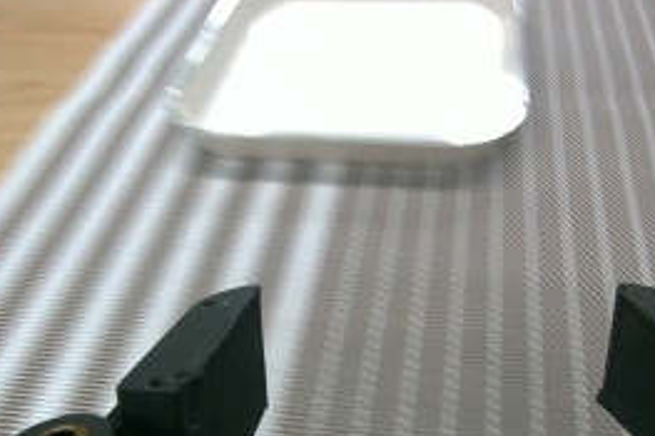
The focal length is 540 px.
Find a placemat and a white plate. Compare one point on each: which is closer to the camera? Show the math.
Placemat: pixel (427, 240), depth ~ 20.2 cm
White plate: pixel (357, 71), depth ~ 27.1 cm
Depths: 20.2 < 27.1
Answer: placemat
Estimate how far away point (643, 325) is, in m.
0.088
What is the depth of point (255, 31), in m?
0.297
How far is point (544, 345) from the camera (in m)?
0.173
